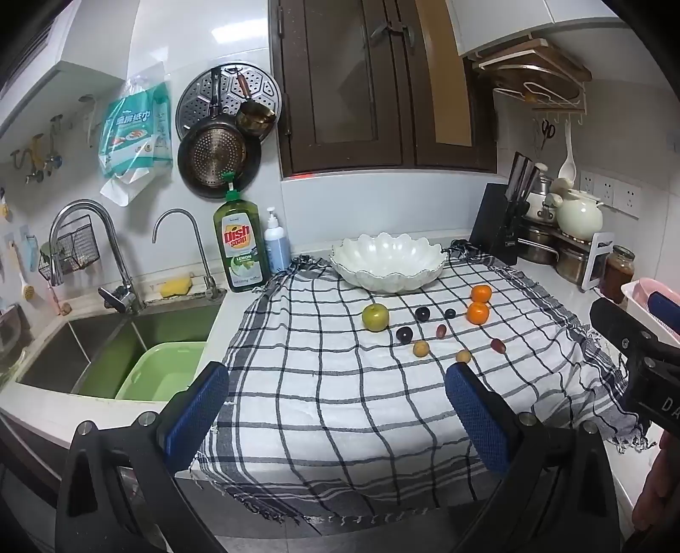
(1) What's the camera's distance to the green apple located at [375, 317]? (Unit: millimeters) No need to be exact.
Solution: 435 millimeters
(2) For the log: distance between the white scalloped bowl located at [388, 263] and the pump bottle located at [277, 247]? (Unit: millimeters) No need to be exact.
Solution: 295 millimeters
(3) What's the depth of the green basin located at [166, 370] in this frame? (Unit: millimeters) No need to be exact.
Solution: 631 millimeters
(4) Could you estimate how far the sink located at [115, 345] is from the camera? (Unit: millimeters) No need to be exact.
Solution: 505 millimeters
